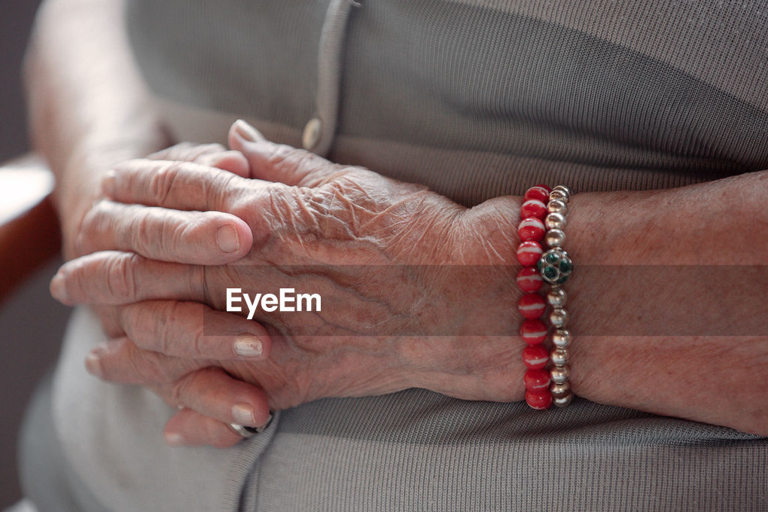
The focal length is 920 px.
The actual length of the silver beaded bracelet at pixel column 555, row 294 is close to 6.7 centimetres.
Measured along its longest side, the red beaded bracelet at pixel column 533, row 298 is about 6.8 centimetres.
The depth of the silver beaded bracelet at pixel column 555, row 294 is 28.2 centimetres.
